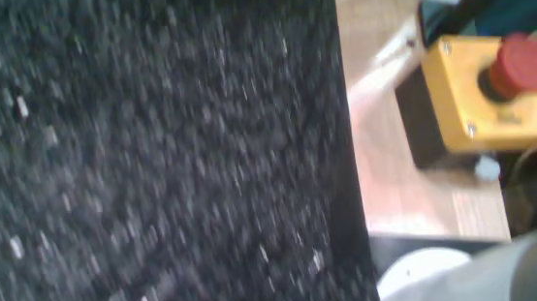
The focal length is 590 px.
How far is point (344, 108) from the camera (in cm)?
32.5
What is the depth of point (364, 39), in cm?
44.8
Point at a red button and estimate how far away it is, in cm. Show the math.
Location: (514, 70)
Endpoints: (513, 35), (513, 98)
Apparent size = 98 - 35 = 63 px
True size ≈ 3.8 cm
Depth = focal length * true size / apparent size = 590 * 3.8 / 63 = 35.6 cm
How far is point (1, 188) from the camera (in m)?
0.246
